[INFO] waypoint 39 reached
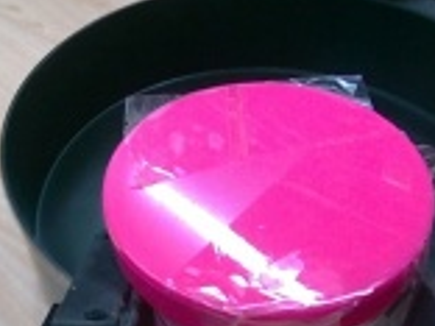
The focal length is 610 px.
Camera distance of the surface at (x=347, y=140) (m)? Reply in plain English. 0.087 meters, roughly.
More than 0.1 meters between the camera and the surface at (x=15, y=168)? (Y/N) Y
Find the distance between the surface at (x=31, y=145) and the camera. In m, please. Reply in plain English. About 0.328 meters.
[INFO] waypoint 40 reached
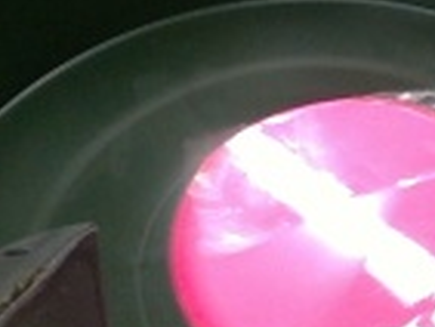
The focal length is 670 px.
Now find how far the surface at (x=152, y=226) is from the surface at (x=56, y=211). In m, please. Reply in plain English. Around 0.035 meters, point to point.
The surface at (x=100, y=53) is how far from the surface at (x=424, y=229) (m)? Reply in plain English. About 0.227 meters apart.
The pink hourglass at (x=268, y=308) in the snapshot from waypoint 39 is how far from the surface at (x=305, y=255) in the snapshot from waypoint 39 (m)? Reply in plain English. It's about 0.009 meters.
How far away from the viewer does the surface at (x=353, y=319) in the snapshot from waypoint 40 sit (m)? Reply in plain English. Looks like 0.073 meters.
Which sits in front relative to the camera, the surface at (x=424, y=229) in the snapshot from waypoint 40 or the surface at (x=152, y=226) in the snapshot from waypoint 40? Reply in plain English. The closer one is the surface at (x=424, y=229) in the snapshot from waypoint 40.
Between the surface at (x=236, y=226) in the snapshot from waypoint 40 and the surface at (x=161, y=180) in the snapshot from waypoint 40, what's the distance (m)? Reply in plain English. ~0.165 meters
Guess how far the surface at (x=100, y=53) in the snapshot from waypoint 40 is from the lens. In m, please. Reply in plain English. About 0.288 meters from the camera.
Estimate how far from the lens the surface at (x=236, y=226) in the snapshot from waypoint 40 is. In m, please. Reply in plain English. It's about 0.083 meters away.
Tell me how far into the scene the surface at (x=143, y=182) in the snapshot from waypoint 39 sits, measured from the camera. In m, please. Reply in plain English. The camera is 0.082 meters from the surface at (x=143, y=182) in the snapshot from waypoint 39.
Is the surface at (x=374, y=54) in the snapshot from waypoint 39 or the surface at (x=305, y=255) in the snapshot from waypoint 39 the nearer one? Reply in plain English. The surface at (x=305, y=255) in the snapshot from waypoint 39 is closer to the camera.
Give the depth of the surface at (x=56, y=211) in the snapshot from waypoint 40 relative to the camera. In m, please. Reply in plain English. Estimated at 0.247 meters.
